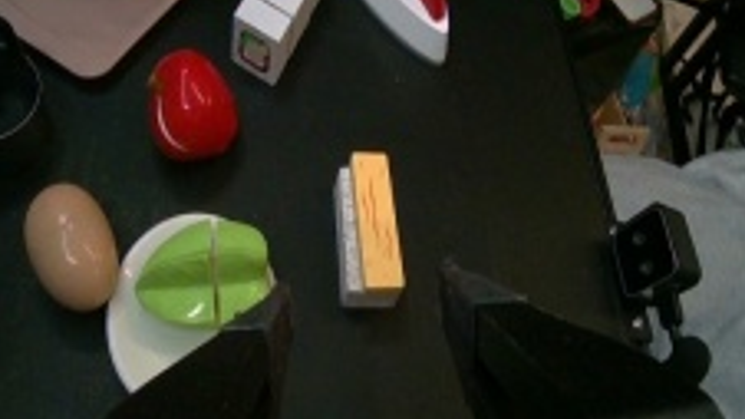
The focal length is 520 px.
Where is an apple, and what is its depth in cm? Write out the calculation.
Position in the image: (192, 113)
Edges: (149, 105), (235, 105)
Size in pixels = 235 − 149 = 86 px
Real size ≈ 5.6 cm
Distance = focal length × real size ÷ size in pixels = 520 × 5.6 ÷ 86 = 33.9 cm
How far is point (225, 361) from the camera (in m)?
0.090
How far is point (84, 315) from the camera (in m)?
0.315
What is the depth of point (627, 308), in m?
0.405
